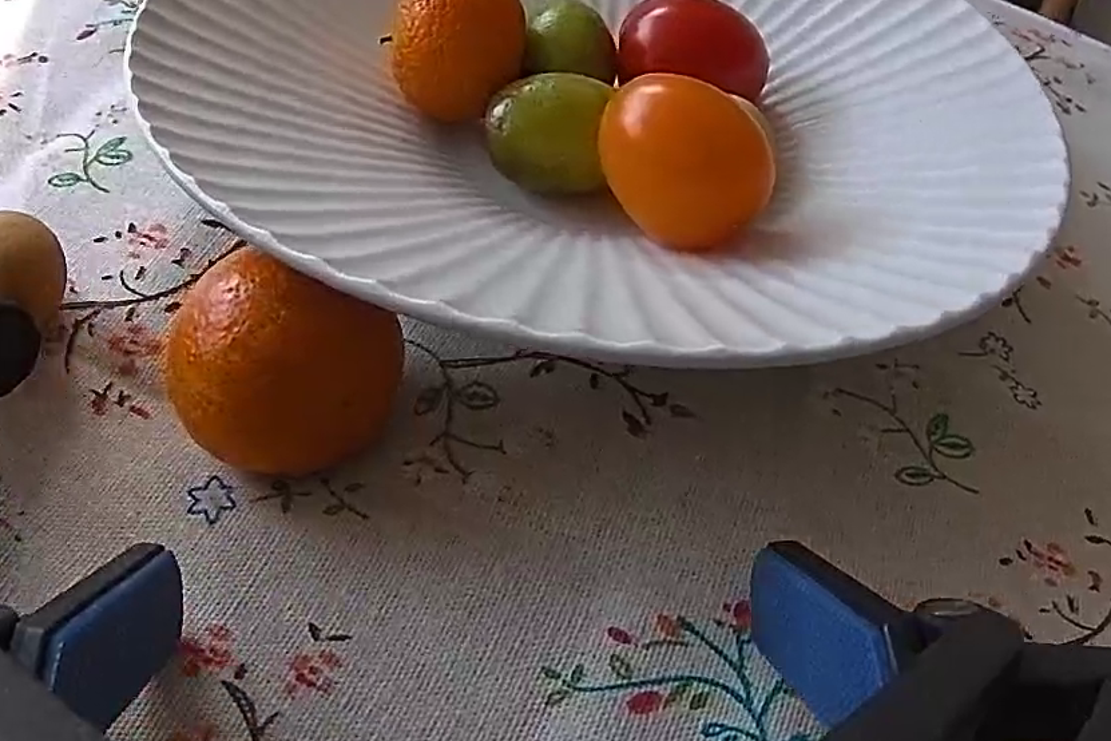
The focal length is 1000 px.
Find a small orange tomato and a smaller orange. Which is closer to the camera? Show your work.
Small orange tomato: pixel (691, 165), depth ≈ 18.4 cm
Smaller orange: pixel (455, 44), depth ≈ 21.2 cm
Compare the depths: 18.4 < 21.2
Answer: small orange tomato
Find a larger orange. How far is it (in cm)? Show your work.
Pixel: (276, 371)
Opposite edges: (170, 324), (385, 423)
Size in pixels = √((385 − 170)² + (423 − 324)²) = 237 px
Actual size ≈ 4.0 cm
Distance = focal length × actual size ÷ size in pixels = 1000 × 4.0 ÷ 237 = 16.9 cm
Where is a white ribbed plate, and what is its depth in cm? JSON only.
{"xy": [923, 159], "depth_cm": 20.4}
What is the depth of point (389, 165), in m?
0.21
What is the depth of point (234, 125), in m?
0.19
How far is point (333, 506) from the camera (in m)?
0.17
